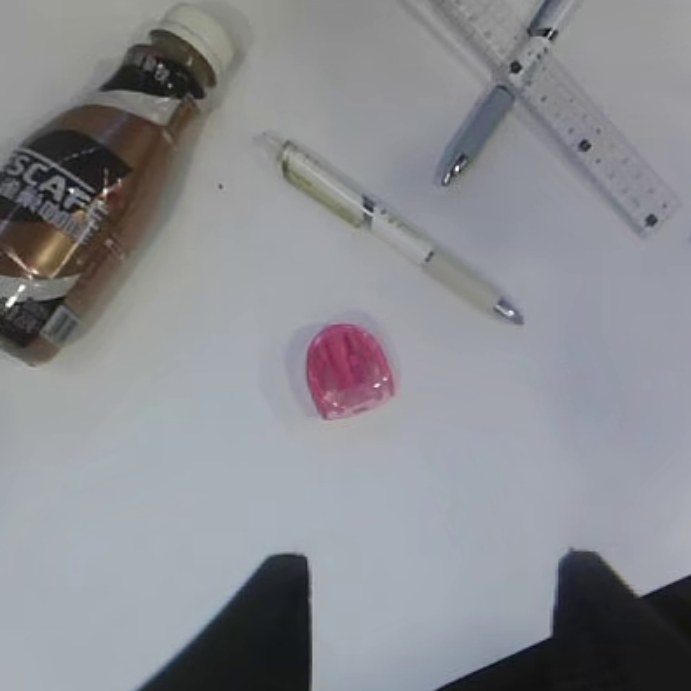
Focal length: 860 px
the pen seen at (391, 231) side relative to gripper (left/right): Left
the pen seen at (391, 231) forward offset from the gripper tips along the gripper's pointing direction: 0.299 metres
